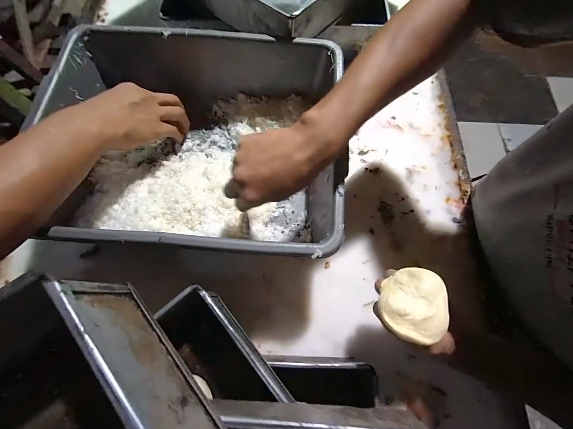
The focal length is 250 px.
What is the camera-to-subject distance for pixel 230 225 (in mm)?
362

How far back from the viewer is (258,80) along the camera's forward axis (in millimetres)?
410

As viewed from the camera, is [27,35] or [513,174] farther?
[27,35]

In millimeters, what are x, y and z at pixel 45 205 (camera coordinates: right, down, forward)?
(-245, -10, 257)

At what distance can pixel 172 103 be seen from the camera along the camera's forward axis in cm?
39.1

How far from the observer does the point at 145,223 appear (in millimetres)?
342

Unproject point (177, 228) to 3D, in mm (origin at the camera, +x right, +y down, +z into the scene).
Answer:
(-155, 20, 359)

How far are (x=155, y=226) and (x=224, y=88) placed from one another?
26.0cm

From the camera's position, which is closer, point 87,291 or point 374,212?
point 87,291

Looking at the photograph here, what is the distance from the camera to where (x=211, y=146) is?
42.9 centimetres

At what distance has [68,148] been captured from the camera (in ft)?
0.899

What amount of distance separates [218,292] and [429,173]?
0.398 metres

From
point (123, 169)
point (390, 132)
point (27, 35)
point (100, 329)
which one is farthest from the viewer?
point (27, 35)

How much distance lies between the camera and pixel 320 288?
38.5 cm

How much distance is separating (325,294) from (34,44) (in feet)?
5.888

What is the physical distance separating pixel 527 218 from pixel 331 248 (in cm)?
21.6

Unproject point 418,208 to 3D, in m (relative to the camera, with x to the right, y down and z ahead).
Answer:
(0.218, -0.010, 0.420)

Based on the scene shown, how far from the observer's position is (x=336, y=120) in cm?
23.9

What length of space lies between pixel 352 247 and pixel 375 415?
0.239 m

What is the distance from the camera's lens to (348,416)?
18.0cm

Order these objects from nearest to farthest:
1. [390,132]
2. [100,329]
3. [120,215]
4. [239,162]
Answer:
1. [100,329]
2. [239,162]
3. [120,215]
4. [390,132]

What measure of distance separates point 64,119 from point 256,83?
0.263 m

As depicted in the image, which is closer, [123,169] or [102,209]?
[102,209]
